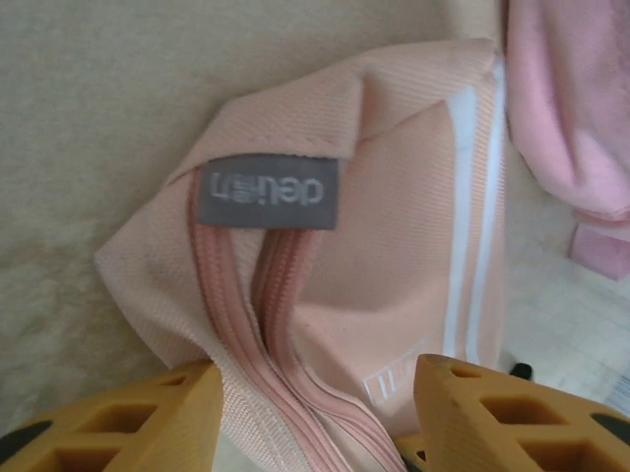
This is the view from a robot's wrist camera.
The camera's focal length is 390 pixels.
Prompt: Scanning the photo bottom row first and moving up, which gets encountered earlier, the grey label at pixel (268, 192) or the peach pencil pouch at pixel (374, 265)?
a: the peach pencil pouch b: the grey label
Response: a

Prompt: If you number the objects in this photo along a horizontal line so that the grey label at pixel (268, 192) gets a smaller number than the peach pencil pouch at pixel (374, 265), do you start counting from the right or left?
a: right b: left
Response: b

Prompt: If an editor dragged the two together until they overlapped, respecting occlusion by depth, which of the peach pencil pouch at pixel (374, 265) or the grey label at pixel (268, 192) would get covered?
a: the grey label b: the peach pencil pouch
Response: b

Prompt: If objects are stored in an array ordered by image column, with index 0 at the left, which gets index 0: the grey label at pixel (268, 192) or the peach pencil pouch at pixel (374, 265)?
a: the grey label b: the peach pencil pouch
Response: a

